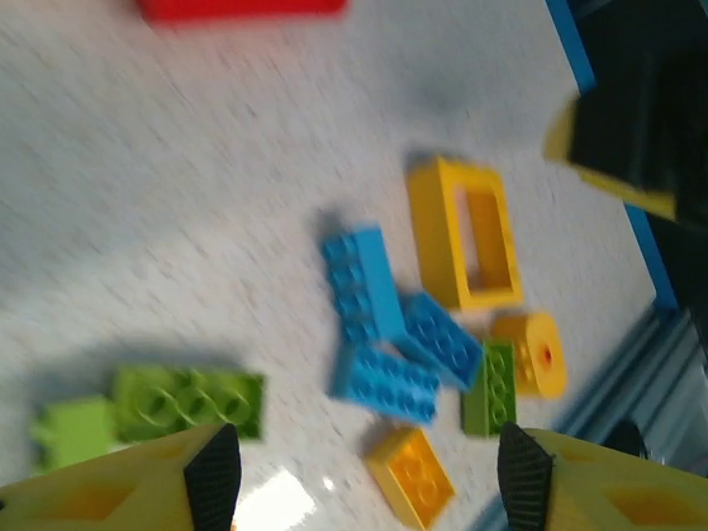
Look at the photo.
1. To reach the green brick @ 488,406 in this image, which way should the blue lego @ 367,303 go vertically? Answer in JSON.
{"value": "down"}
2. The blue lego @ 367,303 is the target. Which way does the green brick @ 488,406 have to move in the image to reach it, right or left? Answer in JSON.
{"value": "left"}
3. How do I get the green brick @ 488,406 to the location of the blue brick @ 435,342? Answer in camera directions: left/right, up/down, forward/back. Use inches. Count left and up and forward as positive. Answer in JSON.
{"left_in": 1.5, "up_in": 1.8, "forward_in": -1.0}
